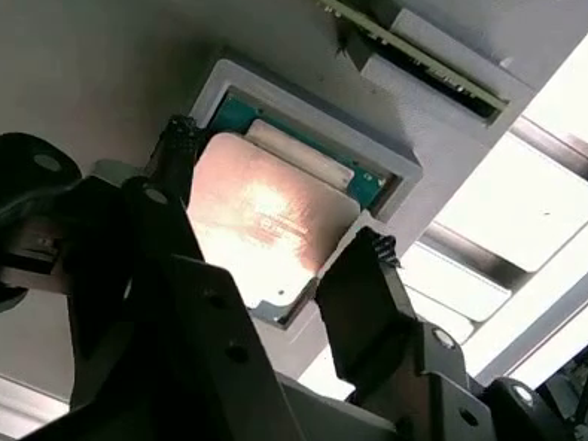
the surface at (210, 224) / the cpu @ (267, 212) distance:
14 mm
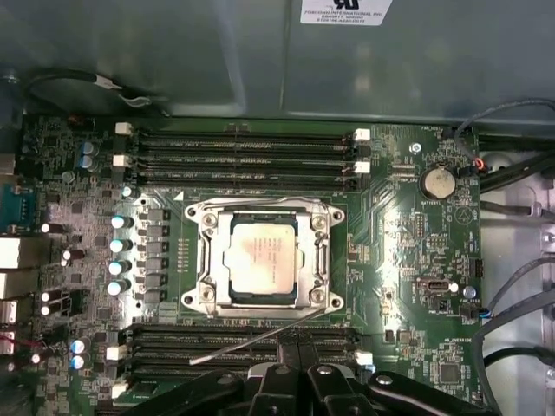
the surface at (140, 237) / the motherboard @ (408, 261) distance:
173 mm
